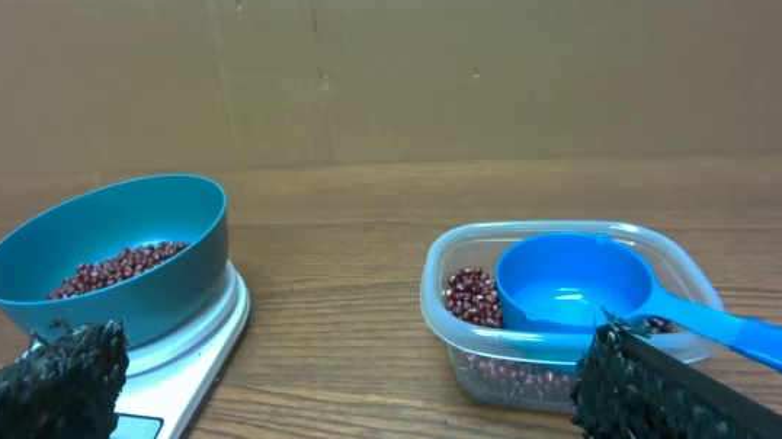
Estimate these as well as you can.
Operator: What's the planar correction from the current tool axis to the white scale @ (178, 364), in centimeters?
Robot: left by 12.4 cm / down by 17.8 cm
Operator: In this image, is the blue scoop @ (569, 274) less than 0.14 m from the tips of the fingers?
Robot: no
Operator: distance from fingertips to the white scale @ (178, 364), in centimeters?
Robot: roughly 27.2 cm
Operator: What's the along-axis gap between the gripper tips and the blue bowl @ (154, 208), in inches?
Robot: roughly 11.7 in
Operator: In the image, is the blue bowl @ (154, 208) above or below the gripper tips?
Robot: above
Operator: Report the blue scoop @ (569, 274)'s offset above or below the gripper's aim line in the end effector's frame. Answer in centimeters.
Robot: down by 12.2 cm
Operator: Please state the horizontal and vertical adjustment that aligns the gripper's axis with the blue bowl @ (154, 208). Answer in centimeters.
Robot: left by 18.5 cm / down by 13.0 cm
